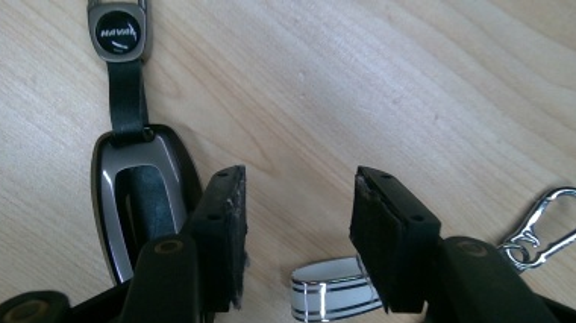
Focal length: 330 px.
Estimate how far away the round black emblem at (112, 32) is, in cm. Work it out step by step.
True size ≈ 1.5 cm
Edges: (96, 32), (140, 32)
Size in the image = 140 − 96 = 44 px
Distance = focal length × true size / size in the image = 330 × 1.5 / 44 = 11.2 cm
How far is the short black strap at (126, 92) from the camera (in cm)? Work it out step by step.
True size ≈ 2.9 cm
Edges: (123, 62), (131, 141)
Size in the image = √((131 − 123)² + (141 − 62)²) = 79 px
Distance = focal length × true size / size in the image = 330 × 2.9 / 79 = 12.1 cm
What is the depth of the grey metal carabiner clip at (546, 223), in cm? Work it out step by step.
True size ≈ 2.3 cm
Edges: (535, 206), (563, 247)
Size in the image = √((563 − 535)² + (247 − 206)²) = 50 px
Distance = focal length × true size / size in the image = 330 × 2.3 / 50 = 15.2 cm
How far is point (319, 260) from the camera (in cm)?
14.7
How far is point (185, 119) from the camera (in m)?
0.13
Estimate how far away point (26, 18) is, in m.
0.12
